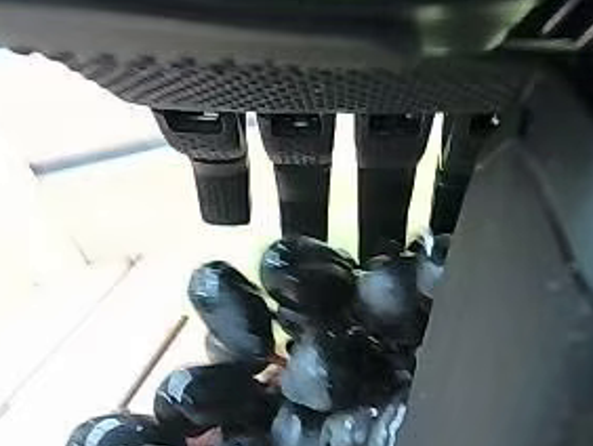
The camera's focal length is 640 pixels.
distance from camera to the spot at pixel (493,240)? Roughly is fine.
approx. 66 mm
distance from camera to the spot at pixel (478,173)? Roughly is fine.
approx. 71 mm
distance from camera to the spot at pixel (314,196)? Roughly is fine.
approx. 156 mm
distance from camera to the spot at pixel (301,190)? Roughly is fine.
approx. 154 mm
distance from camera to the spot at pixel (87,41)? Roughly is fine.
approx. 68 mm
distance from camera to the spot at pixel (259,354)? Roughly is fine.
approx. 162 mm
How far away does the spot at pixel (537,343) sit from the point where this was shot? Roughly is fine.
approx. 55 mm
